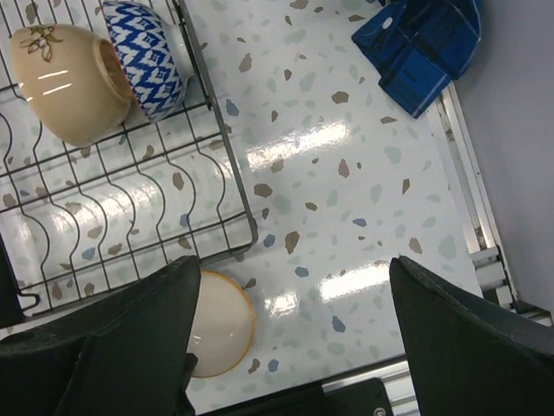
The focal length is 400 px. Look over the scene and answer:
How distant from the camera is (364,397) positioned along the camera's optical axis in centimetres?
44.3

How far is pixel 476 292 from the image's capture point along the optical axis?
17.32 inches

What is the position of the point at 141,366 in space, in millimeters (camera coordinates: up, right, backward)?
(-38, -33, -96)

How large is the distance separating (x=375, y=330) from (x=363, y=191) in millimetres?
159

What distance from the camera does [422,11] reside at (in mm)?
394

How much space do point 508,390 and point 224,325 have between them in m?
0.42

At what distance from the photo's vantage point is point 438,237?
44.1 centimetres

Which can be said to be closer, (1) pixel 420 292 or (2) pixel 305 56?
(1) pixel 420 292

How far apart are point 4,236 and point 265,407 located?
1.204 ft

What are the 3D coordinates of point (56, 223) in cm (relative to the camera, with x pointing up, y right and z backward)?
(-1.8, -25.8, -47.5)

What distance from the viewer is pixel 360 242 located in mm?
448

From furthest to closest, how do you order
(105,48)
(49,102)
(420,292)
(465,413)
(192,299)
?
(105,48) → (49,102) → (192,299) → (420,292) → (465,413)

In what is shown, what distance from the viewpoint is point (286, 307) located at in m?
0.46

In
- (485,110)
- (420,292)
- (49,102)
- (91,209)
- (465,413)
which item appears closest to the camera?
(465,413)

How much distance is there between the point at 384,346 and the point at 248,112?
1.013ft

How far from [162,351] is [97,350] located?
1.44 inches

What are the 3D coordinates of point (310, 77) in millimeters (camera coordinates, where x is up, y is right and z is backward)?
(147, 38, -448)

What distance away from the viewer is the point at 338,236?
45.0 cm

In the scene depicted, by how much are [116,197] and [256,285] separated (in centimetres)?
19.1

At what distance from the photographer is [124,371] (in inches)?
3.45

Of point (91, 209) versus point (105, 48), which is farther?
point (91, 209)

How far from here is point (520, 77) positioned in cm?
34.8
